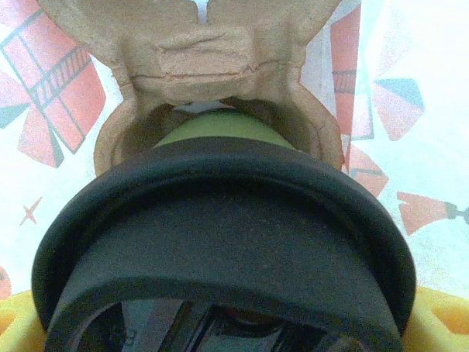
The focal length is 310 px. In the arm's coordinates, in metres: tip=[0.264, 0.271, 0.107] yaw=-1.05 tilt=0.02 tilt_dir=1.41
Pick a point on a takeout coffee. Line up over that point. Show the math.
Takeout coffee: at (221, 218)
Where the gripper would land: (223, 171)
Gap right in the image ≈ 0.000 m
Gap up in the image ≈ 0.037 m, ignoring height (the point only appears below the landing spot because of the viewpoint)
Image right, in the arm's axes = (cos(yaw), sin(yaw)) = (cos(-1.05), sin(-1.05)) = (0.498, -0.867)
Image up, in the arm's axes = (-sin(yaw), cos(yaw)) = (0.867, 0.498)
Move = gap right · image right + gap up · image up = 0.000 · (0.498, -0.867) + 0.037 · (0.867, 0.498) = (0.032, 0.018) m
Target = tip + move = (0.264, 0.271) + (0.032, 0.018) = (0.296, 0.289) m
Length of the move = √(0.032² + 0.018²) = 0.037 m
Lined up before moving (within 0.02 m)? 0.037 ≥ 0.02, so no
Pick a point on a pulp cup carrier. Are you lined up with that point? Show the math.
Pulp cup carrier: at (197, 58)
Where the gripper would land: (223, 171)
Gap right in the image ≈ -0.010 m
Gap up in the image ≈ 0.063 m
Image right, in the arm's axes = (cos(yaw), sin(yaw)) = (cos(-1.05), sin(-1.05)) = (0.498, -0.867)
Image up, in the arm's axes = (-sin(yaw), cos(yaw)) = (0.867, 0.498)
Move = gap right · image right + gap up · image up = -0.010 · (0.498, -0.867) + 0.063 · (0.867, 0.498) = (0.050, 0.040) m
Target = tip + move = (0.264, 0.271) + (0.050, 0.040) = (0.314, 0.311) m
Length of the move = √(0.050² + 0.040²) = 0.064 m
Lined up (within 0.02 m)? 0.064 ≥ 0.02, so no
